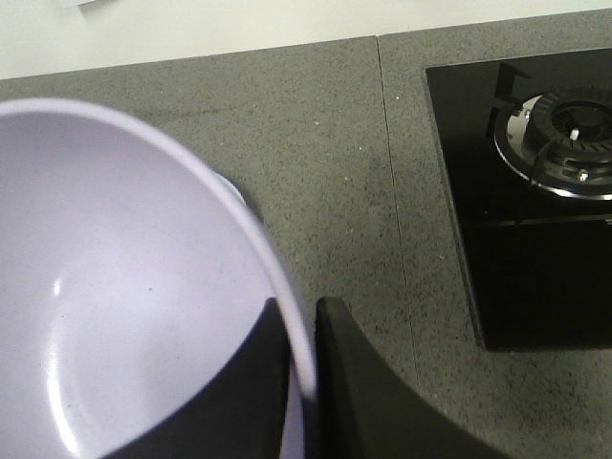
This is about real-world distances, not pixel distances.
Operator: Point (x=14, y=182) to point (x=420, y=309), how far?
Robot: 370 millimeters
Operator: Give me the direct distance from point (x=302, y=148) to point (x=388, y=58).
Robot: 211 millimeters
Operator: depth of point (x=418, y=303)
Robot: 447 millimeters
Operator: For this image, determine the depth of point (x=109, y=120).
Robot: 117 millimeters
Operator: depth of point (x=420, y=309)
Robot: 442 millimeters
